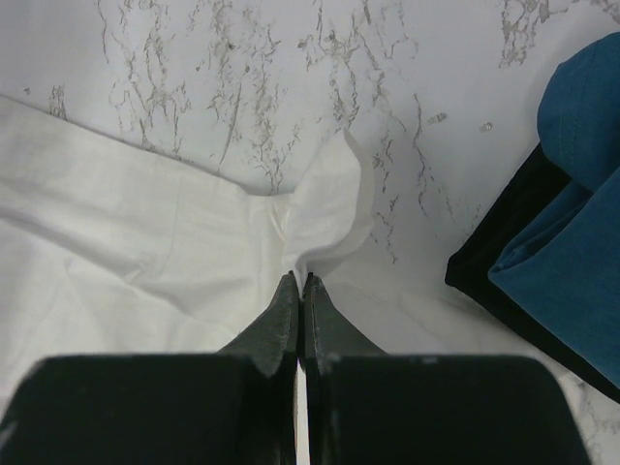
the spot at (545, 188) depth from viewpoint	18.0 cm.
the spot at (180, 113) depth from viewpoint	26.1 cm.
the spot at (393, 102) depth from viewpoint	21.9 cm.
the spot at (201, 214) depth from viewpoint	26.4 cm.
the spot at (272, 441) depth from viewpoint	5.9 cm.
